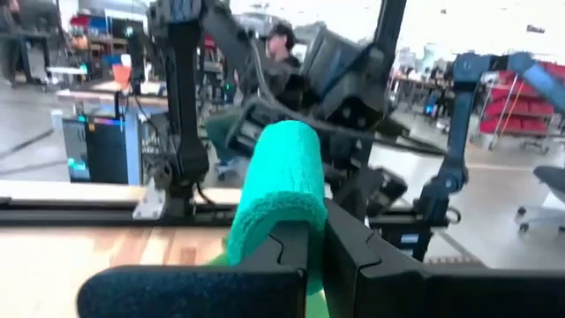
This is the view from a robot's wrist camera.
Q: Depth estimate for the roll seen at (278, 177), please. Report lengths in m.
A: 0.09 m
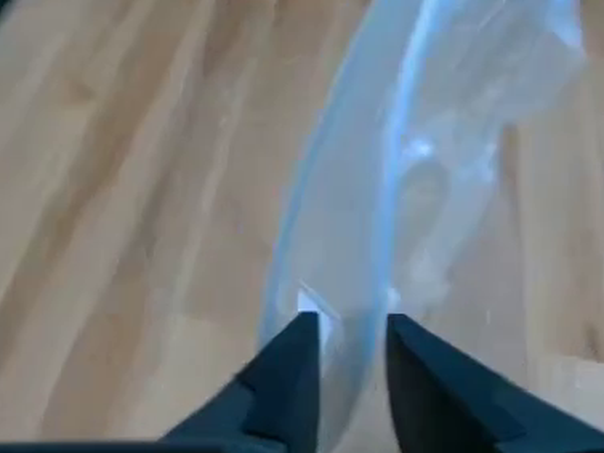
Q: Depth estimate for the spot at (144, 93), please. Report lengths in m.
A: 0.33 m
